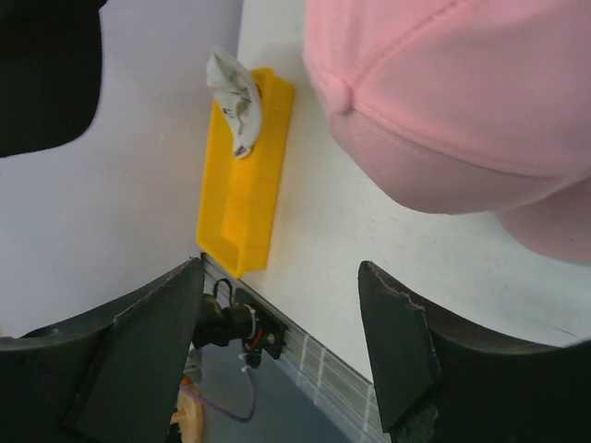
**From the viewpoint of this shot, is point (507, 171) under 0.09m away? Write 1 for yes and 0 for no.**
0

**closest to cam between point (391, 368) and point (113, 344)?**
point (113, 344)

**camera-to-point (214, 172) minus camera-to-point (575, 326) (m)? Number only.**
0.543

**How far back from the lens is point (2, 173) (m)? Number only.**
0.702

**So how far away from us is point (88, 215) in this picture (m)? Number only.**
0.800

